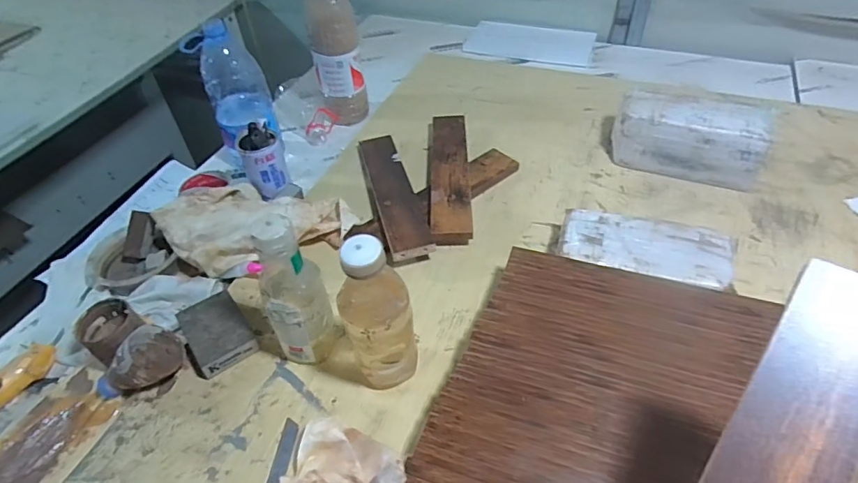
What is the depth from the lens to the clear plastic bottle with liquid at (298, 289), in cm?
53.8
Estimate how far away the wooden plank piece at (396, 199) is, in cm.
78.8
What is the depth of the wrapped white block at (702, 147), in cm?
79.9
